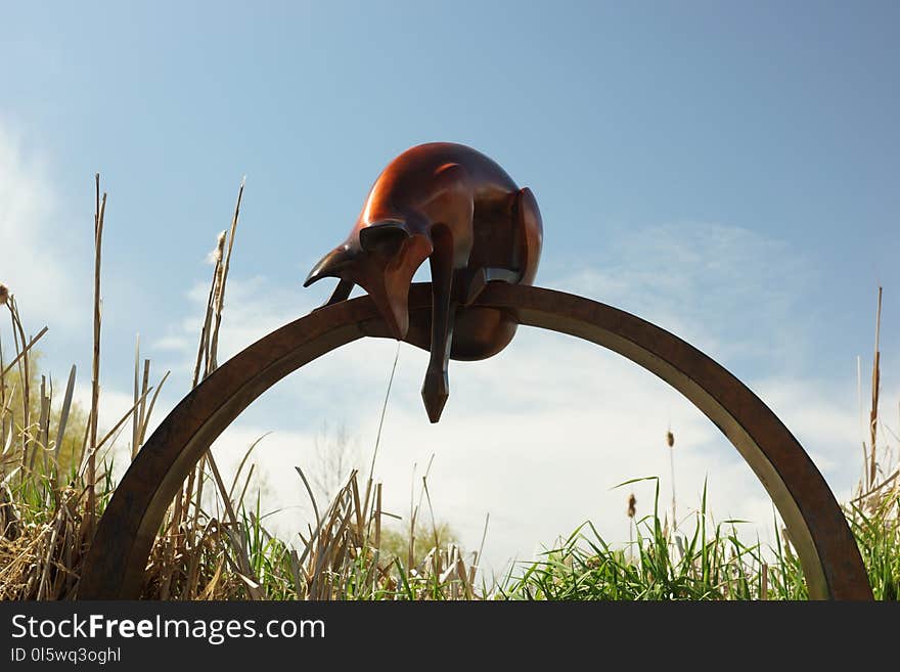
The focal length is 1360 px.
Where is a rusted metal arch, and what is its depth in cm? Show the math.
Pixel: (533, 308)
Edge pixels: (146, 443), (784, 431)
Apparent size = √((784 − 146)² + (443 − 431)²) = 638 px
Real size ≈ 188.0 cm
Depth = focal length × real size ÷ apparent size = 1360 × 188.0 ÷ 638 = 400.8 cm
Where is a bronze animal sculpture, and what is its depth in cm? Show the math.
Pixel: (455, 251)
Edge pixels: (431, 420), (451, 144)
Apparent size = √((451 − 431)² + (420 − 144)²) = 277 px
Real size ≈ 82.9 cm
Depth = focal length × real size ÷ apparent size = 1360 × 82.9 ÷ 277 = 407.0 cm
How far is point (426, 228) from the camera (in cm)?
397.9
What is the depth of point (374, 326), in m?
4.054
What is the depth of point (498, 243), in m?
4.241
